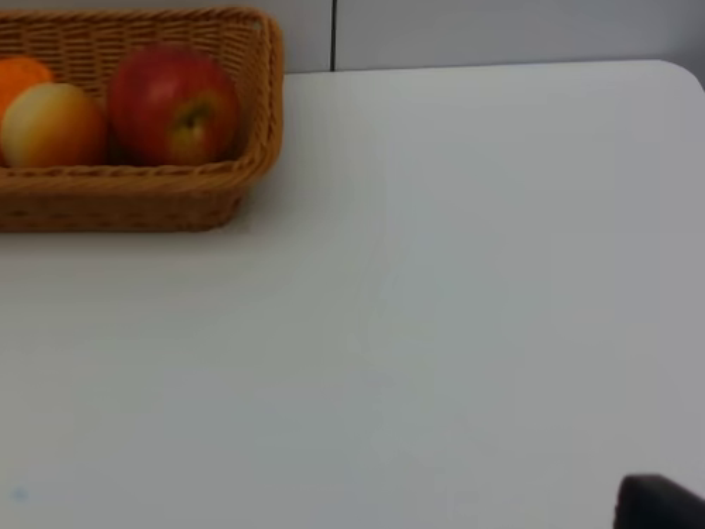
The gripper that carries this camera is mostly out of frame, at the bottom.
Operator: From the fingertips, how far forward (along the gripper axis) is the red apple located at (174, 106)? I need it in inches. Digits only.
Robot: 17.1
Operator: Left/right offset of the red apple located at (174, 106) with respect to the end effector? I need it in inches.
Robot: left by 2.0
